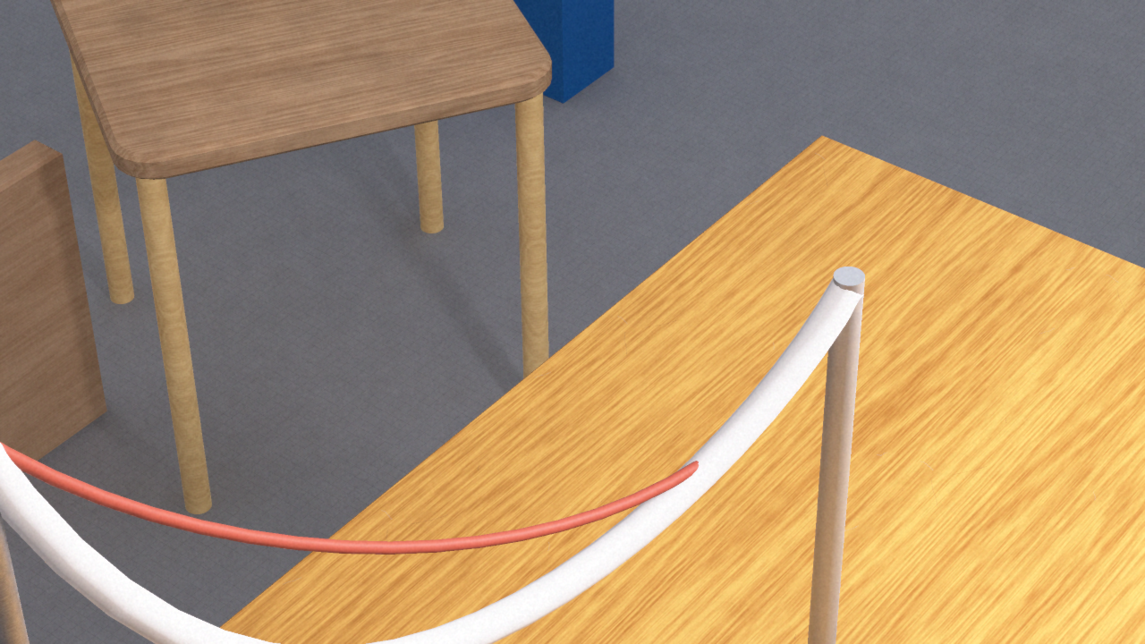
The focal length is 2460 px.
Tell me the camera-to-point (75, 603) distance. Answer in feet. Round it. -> approx. 8 feet
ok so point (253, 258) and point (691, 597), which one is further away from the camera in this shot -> point (253, 258)
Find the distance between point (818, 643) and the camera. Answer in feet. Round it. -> approx. 4 feet
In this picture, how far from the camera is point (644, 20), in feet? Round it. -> approx. 11 feet
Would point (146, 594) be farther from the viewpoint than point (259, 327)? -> no
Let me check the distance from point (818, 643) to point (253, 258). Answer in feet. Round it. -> approx. 6 feet
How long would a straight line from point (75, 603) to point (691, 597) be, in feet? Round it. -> approx. 4 feet
